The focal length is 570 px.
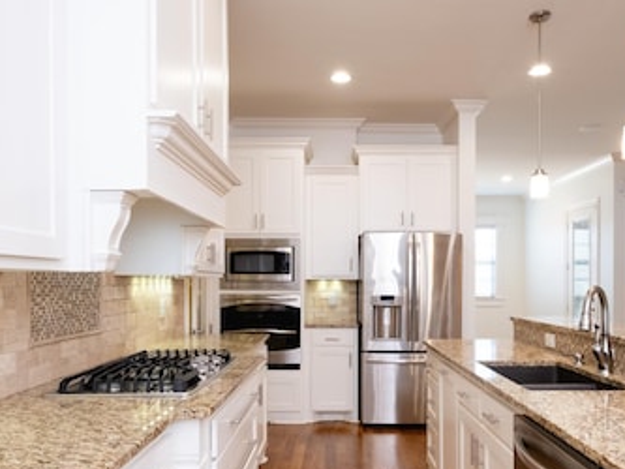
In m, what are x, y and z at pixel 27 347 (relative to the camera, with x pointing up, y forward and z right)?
(-0.39, 1.95, -0.96)

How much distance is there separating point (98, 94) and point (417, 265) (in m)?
3.60

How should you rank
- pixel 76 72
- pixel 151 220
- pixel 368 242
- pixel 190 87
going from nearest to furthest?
pixel 76 72 → pixel 190 87 → pixel 151 220 → pixel 368 242

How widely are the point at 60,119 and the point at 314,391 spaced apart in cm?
385

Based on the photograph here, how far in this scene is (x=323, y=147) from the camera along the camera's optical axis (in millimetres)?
5691

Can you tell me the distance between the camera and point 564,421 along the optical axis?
1.46 metres

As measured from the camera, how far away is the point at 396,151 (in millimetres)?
5244

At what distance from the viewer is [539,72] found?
4.31 meters

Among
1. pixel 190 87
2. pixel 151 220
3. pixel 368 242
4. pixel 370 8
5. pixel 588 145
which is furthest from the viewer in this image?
pixel 588 145

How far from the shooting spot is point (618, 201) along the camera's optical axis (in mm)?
6845

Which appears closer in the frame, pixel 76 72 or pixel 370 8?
pixel 76 72

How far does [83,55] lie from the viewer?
1.74 metres

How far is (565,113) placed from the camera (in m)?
5.41

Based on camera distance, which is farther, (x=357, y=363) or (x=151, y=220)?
(x=357, y=363)

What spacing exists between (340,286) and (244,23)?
2.61 meters

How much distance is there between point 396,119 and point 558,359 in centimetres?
336

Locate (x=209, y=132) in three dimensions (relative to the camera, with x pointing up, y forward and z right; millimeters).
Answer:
(406, 2416, -415)

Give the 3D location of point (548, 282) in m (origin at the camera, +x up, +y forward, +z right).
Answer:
(-0.75, 8.58, 3.67)

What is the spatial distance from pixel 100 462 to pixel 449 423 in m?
2.07

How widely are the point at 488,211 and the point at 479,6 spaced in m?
6.64

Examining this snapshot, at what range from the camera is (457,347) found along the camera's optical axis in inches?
126

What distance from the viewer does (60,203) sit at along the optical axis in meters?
1.64

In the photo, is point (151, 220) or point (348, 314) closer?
point (151, 220)
